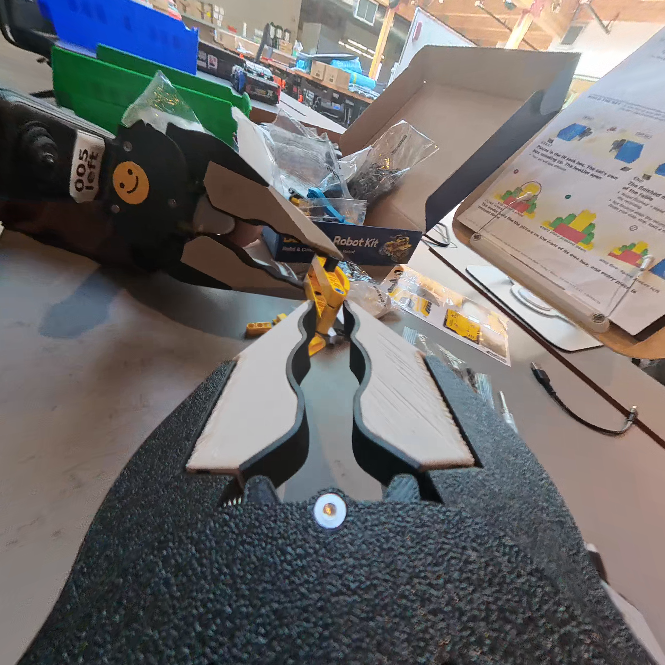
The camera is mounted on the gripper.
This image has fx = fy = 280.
Could you work out the distance between the open cardboard box seen at (450, 118) and the grey worktop seen at (108, 378)? Give it in centimetres. Use a full sentence. Answer: From the open cardboard box seen at (450, 118) to the grey worktop seen at (108, 378) it is 61.2 centimeters.
Looking at this photo, what's the depth of the yellow plastic beam assembly seen at (325, 291)? Give it in centimetres. Use a full sentence. Answer: The distance from the camera to the yellow plastic beam assembly seen at (325, 291) is 14.6 centimeters.
Estimate the distance from the camera to the open cardboard box seen at (450, 118). Give it in centimetres. Use a full sentence. Answer: Looking through the camera, the open cardboard box seen at (450, 118) is about 48.4 centimeters away.
Need depth of the instruction board seen at (575, 201) from the camera. Give it in centimetres. Use a full sentence. Answer: The instruction board seen at (575, 201) sits 38.5 centimeters from the camera.
Which of the spot at pixel (162, 449) and the grey worktop seen at (108, 378) is at the greater distance from the camera? Use a full sentence. Answer: Of the spot at pixel (162, 449) and the grey worktop seen at (108, 378), the one sitting further away is the grey worktop seen at (108, 378).
Looking at this photo, what's the depth of the spot at pixel (317, 309)? Give it in centimetres. Use a full sentence. Answer: Judging by eye, the spot at pixel (317, 309) is 14.2 centimeters from the camera.
